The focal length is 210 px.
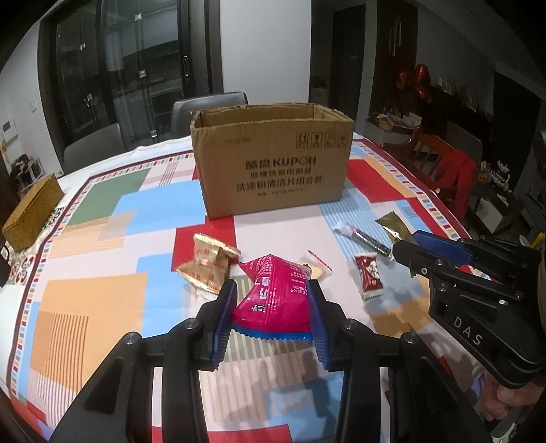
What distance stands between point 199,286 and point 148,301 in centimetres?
8.1

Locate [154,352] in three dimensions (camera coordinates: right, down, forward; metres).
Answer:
(-0.044, 0.046, 0.061)

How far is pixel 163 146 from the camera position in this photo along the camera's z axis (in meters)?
0.606

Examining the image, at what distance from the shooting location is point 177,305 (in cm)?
22.6

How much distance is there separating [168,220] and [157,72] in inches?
55.74

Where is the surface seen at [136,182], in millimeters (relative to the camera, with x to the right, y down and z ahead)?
(-336, -123, 439)

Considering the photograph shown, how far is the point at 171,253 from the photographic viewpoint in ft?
0.933

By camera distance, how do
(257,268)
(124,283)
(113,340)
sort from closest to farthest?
1. (257,268)
2. (113,340)
3. (124,283)

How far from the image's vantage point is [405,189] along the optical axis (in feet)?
1.324

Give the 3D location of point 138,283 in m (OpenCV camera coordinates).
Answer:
(-0.184, 0.072, 0.244)

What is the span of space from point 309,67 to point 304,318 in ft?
5.099

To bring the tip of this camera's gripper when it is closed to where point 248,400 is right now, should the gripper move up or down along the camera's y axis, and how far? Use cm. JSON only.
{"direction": "down", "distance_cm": 12.8}

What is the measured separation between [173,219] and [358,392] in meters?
0.358

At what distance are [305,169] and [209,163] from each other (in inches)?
5.45

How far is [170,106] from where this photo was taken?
3.988ft

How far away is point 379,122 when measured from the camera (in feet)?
6.177

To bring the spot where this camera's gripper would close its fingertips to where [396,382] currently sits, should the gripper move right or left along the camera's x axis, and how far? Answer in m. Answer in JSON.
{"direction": "right", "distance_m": 0.046}

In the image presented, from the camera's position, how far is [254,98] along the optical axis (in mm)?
1213

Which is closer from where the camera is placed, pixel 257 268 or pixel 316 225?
pixel 257 268

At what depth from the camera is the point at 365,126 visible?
2.178 m

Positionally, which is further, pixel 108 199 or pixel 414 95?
pixel 414 95

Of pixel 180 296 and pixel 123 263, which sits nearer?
pixel 180 296

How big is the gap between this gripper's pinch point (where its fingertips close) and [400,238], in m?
0.109

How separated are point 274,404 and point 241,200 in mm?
273

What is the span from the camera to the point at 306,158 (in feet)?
0.937

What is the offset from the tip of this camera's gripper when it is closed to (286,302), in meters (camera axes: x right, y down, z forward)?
(0.008, 0.001, -0.028)

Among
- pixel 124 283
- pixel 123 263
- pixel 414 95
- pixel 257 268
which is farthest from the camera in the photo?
pixel 414 95
